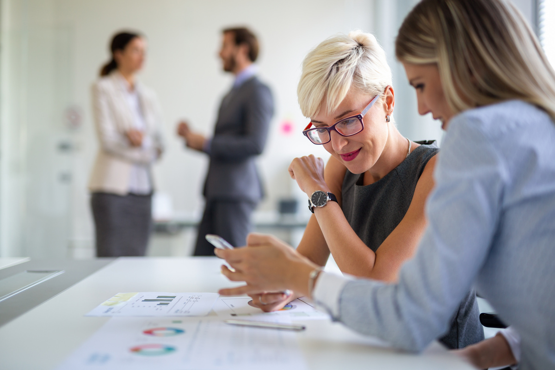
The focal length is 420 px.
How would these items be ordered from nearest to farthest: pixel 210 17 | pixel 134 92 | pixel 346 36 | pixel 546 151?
1. pixel 546 151
2. pixel 346 36
3. pixel 134 92
4. pixel 210 17

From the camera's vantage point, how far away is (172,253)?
4137 millimetres

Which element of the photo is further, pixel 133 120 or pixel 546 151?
pixel 133 120

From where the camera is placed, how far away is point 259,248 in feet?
2.58

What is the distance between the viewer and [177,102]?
4.97 metres

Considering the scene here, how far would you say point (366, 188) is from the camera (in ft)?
3.97

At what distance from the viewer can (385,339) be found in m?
0.61

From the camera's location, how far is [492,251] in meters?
0.62

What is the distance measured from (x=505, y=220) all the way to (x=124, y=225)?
2234 millimetres

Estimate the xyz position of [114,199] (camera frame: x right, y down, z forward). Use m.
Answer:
(-0.93, 0.08, 2.42)

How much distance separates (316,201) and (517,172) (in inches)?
22.0

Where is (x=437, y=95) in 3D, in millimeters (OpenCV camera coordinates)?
(280, -157, 741)

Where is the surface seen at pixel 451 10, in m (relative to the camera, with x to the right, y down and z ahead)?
(0.28, -0.28, 0.69)

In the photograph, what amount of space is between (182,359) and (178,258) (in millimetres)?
1012

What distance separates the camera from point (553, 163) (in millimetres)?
580

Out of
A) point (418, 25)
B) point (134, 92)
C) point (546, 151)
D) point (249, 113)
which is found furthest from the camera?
point (134, 92)

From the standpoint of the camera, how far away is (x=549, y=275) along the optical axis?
1.86 ft

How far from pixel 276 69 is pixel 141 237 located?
3.12 meters

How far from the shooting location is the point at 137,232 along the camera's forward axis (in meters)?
2.54

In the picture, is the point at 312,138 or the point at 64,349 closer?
the point at 64,349

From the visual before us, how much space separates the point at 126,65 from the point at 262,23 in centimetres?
279

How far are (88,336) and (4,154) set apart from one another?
3584 millimetres

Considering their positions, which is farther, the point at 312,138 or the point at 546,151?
the point at 312,138
